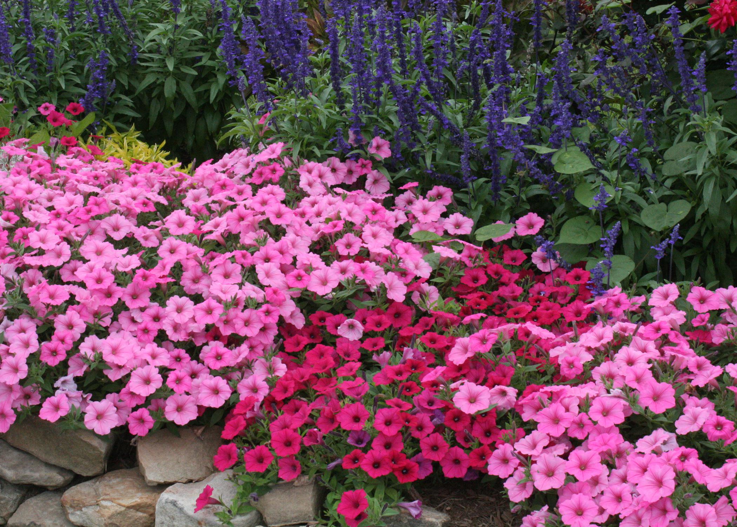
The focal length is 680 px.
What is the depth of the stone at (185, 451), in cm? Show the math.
Edge pixels: (136, 449), (222, 443)
Actual size ≈ 31.2 cm
Size in the image = √((222 - 136)² + (449 - 443)²) = 86 px
Distance from the camera = focal length × actual size / size in the image = 680 × 31.2 / 86 = 246.7 cm
